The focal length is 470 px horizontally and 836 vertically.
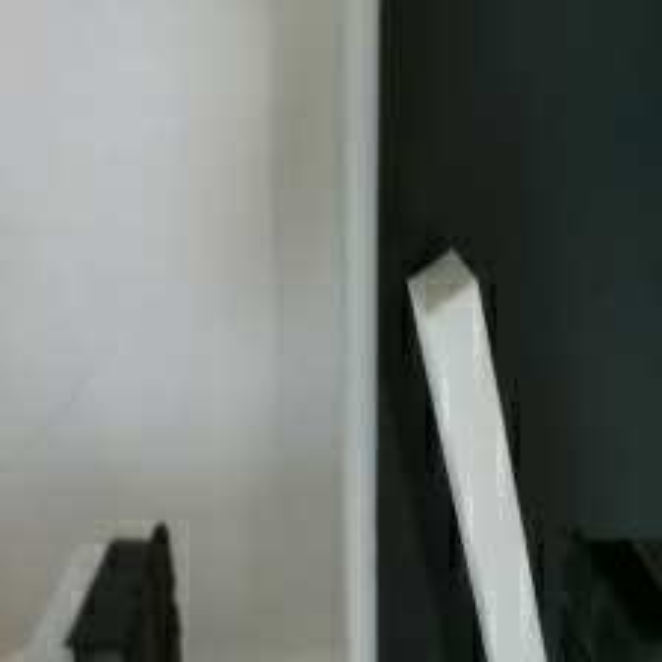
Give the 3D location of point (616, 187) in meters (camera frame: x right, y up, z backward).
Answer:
(0.120, 0.033, -0.201)

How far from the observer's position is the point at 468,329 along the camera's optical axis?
17.7 cm

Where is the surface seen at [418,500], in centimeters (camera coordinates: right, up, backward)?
(3.9, -4.6, -22.0)

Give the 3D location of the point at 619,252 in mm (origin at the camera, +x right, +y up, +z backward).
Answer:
(125, 18, -206)

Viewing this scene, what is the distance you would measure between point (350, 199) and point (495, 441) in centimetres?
8.0

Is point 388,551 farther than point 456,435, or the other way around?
point 388,551

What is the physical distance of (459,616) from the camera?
23.1cm

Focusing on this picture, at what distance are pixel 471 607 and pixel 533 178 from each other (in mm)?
119

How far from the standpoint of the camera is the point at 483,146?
0.195 m

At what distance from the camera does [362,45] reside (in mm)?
184

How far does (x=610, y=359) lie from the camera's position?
0.214 m

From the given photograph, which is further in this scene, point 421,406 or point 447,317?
point 421,406

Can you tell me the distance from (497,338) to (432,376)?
3.7cm

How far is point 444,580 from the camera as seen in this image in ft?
0.748

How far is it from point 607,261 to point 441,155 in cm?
8.0

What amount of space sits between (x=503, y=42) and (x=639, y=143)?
0.215 ft

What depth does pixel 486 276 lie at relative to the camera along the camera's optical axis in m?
0.204

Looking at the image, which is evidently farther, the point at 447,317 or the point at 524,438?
the point at 524,438

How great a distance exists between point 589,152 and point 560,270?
30 millimetres

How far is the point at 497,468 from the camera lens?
0.619ft

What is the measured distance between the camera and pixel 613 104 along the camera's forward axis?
7.69 inches
